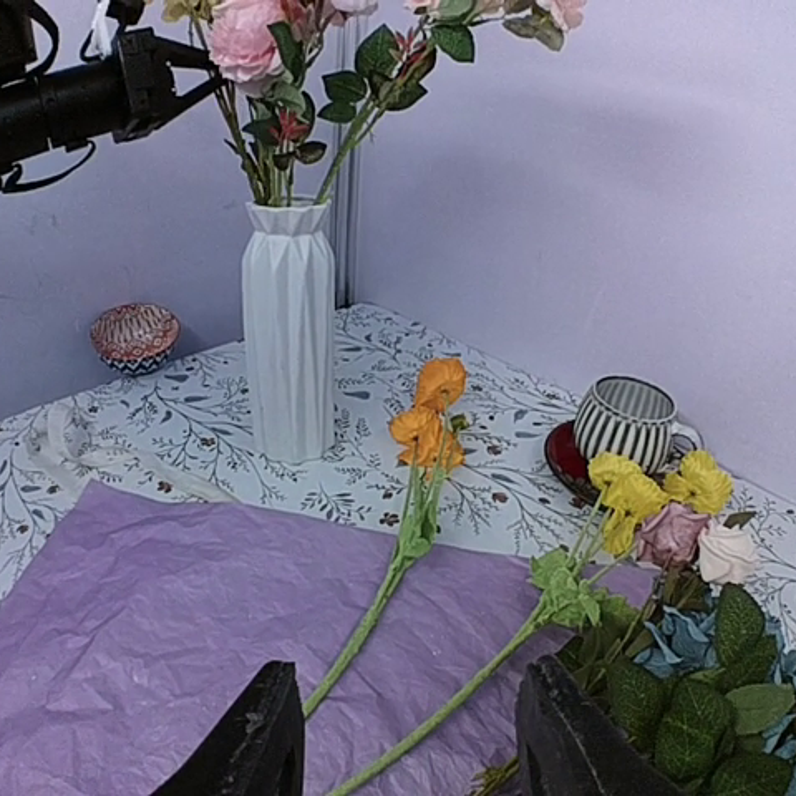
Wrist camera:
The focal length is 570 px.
Suppose the gripper picks items starting from the bottom of the frame and working up. Which of the grey striped mug or the white vase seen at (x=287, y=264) does it pick first?
[A] the white vase
[B] the grey striped mug
=> B
Knock the white vase into the grey striped mug: which way does the grey striped mug go on camera, right or left?
[A] right
[B] left
=> A
If a scanner read this picture from top to bottom, which of the grey striped mug or the white vase would get scanned last?
[A] the white vase
[B] the grey striped mug
=> B
So that the arms' paths don't cross, which object should the left-hand arm in the image handle, the grey striped mug or the white vase?
[A] the grey striped mug
[B] the white vase
=> B
